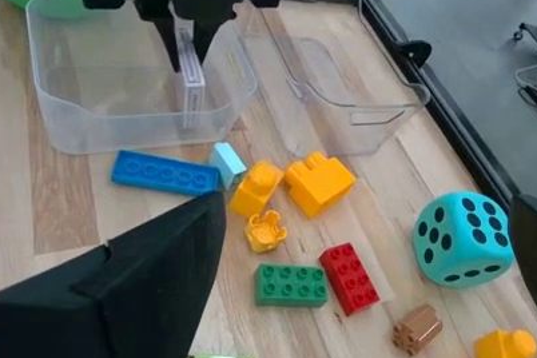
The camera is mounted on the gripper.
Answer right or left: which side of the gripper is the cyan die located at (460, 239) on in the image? right
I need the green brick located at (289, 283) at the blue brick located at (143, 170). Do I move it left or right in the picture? left
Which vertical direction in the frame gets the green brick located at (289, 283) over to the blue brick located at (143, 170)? up
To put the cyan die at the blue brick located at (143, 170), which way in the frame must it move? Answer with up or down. up
